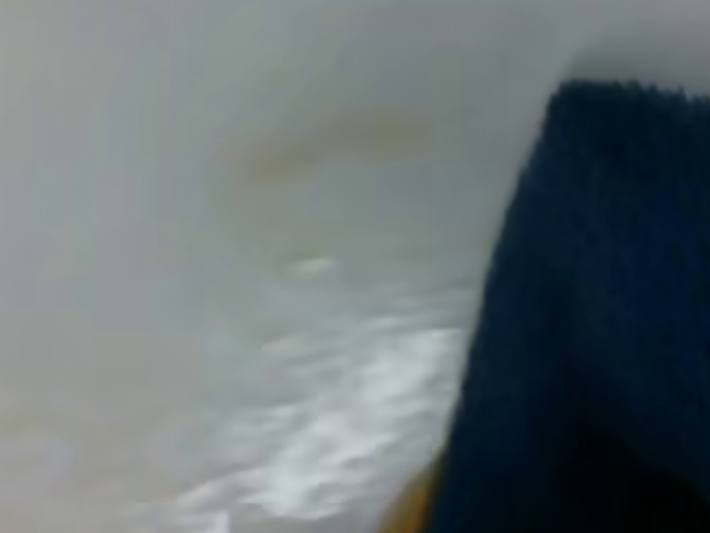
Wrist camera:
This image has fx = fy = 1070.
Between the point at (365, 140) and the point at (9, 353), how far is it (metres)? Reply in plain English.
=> As the crow flies, the point at (9, 353) to the point at (365, 140) is 0.055 m.
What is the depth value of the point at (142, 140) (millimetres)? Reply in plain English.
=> The camera sees the point at (142, 140) at a depth of 140 mm.
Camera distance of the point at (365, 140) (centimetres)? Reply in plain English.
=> The z-distance from the camera to the point at (365, 140) is 13.9 cm.
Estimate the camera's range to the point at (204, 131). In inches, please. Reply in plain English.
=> In this image, the depth of the point at (204, 131) is roughly 5.5 in.
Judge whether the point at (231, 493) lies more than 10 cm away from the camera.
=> yep
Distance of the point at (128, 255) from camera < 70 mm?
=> nope
